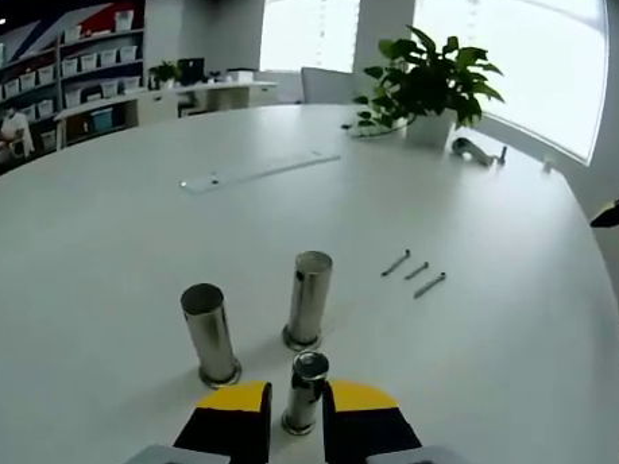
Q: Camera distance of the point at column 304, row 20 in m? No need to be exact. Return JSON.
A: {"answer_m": 2.9}
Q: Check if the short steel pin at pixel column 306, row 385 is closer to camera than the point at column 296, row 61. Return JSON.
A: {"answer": true}
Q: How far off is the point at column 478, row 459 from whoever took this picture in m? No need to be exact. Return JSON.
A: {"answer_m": 0.1}
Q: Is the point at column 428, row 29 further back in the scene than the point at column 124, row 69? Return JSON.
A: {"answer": false}
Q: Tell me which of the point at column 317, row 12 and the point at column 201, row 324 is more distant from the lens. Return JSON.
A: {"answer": "point at column 317, row 12"}
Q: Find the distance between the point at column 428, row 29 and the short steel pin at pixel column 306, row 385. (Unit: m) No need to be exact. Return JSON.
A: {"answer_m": 2.9}
